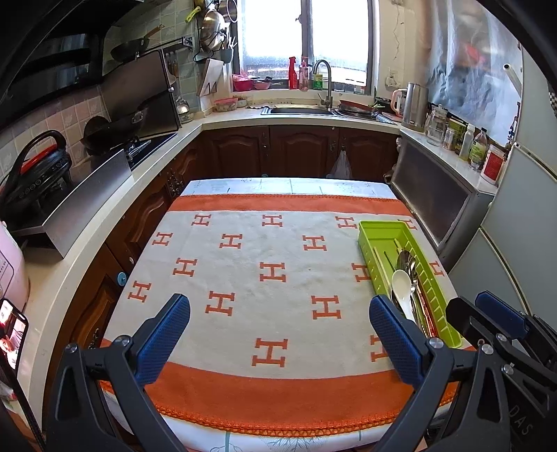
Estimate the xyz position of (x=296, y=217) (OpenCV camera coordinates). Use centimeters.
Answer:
(4.6, -4.3, 50.6)

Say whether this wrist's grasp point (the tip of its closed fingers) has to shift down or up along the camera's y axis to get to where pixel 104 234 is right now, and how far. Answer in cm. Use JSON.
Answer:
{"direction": "up", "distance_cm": 3.6}

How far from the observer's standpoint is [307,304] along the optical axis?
0.337 m

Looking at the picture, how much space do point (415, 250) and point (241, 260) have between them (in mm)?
356

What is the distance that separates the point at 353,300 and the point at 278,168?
944 mm

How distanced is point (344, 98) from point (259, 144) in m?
0.848

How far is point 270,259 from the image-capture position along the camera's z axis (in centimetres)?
41.1

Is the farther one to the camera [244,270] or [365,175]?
[365,175]

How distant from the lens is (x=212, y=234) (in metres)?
0.469

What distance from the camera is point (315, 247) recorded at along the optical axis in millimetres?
433

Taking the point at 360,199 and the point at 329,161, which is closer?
the point at 360,199

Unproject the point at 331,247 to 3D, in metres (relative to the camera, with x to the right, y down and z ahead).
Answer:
(0.113, 0.025, 0.432)

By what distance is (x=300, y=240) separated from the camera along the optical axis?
0.449 meters

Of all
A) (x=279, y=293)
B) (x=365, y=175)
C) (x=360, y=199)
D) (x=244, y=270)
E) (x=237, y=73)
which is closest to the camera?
(x=279, y=293)

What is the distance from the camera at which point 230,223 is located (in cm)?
49.5

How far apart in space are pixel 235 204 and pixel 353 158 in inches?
33.12

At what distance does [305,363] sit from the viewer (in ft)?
0.862

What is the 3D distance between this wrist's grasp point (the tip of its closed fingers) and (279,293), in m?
0.233

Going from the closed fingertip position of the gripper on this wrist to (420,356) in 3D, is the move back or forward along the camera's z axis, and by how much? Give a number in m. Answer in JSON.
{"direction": "back", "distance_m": 0.072}

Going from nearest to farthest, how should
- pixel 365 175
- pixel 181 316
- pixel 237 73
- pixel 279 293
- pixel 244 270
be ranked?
pixel 181 316 < pixel 279 293 < pixel 244 270 < pixel 365 175 < pixel 237 73

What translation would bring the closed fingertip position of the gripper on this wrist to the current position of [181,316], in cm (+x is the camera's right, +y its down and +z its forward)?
(-5.0, 0.8, -3.1)

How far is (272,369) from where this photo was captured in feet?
0.844

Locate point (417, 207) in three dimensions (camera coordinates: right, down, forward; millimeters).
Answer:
(685, -136, 879)

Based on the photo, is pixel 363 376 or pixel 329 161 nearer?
pixel 363 376

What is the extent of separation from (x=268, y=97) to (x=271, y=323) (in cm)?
153.0

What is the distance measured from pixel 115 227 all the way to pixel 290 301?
455 millimetres

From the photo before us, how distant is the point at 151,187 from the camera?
1.941ft
